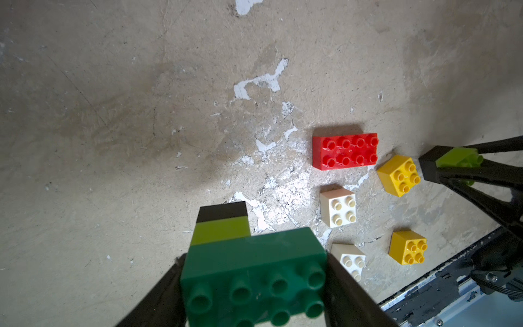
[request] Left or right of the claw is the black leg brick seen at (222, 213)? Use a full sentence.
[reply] To reach the black leg brick seen at (222, 213), the hand has to go left.
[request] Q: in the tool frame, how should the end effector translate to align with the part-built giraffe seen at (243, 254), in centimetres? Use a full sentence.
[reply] The sideways and vertical offset from the gripper's axis to the part-built giraffe seen at (243, 254) is 0.7 centimetres left and 1.6 centimetres up.
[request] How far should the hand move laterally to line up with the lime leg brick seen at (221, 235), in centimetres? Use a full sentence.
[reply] The lateral shift required before the jaws line up with the lime leg brick seen at (221, 235) is 2.0 centimetres left.
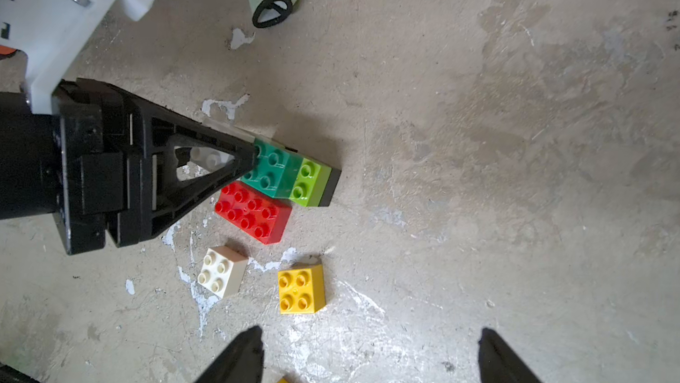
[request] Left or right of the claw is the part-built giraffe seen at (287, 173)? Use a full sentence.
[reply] To reach the part-built giraffe seen at (287, 173), the hand has to go left.
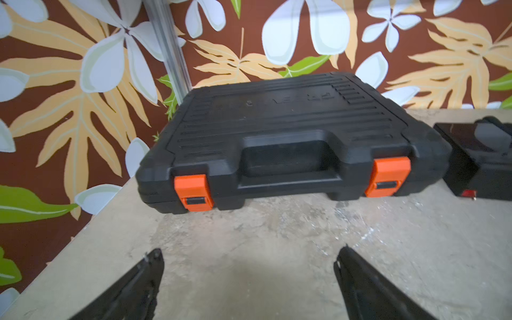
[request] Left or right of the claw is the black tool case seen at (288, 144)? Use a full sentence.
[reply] To reach the black tool case seen at (288, 144), the hand has to go right.
